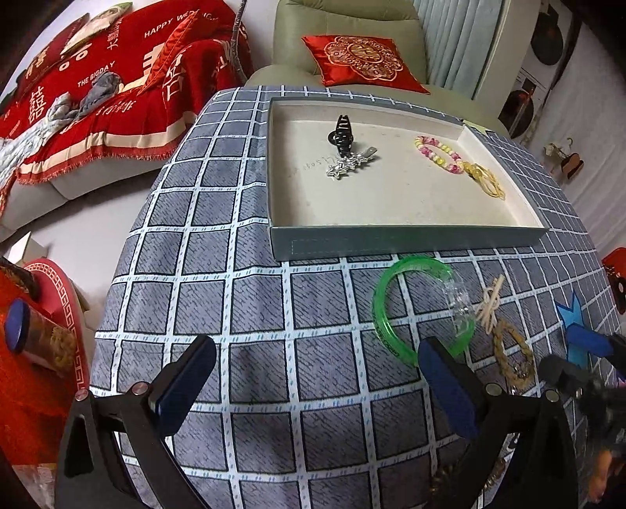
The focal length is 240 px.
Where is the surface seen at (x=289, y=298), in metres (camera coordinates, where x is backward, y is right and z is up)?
(-0.149, -0.017, -0.019)

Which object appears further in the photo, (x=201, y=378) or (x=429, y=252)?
(x=429, y=252)

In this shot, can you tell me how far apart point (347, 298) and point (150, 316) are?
0.133 metres

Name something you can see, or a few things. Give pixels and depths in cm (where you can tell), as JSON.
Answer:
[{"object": "tray", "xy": [407, 237], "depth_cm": 15.2}, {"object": "bangle", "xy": [415, 309]}]

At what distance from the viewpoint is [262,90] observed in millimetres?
324

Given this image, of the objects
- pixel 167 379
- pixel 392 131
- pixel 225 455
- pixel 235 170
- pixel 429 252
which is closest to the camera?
pixel 167 379

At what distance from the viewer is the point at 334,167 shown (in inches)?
8.12

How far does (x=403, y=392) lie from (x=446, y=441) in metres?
0.050

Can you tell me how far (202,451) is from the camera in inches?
3.81

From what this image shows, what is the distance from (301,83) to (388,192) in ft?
1.884

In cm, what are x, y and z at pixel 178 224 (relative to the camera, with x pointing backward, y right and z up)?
(-17.0, -11.0, 3.5)

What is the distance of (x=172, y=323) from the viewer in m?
0.133

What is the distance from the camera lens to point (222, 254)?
6.40 inches

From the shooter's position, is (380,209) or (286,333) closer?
(286,333)

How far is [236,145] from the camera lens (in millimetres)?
226

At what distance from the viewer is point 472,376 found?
70 mm

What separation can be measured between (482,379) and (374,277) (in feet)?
0.365

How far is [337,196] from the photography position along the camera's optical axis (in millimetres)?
194
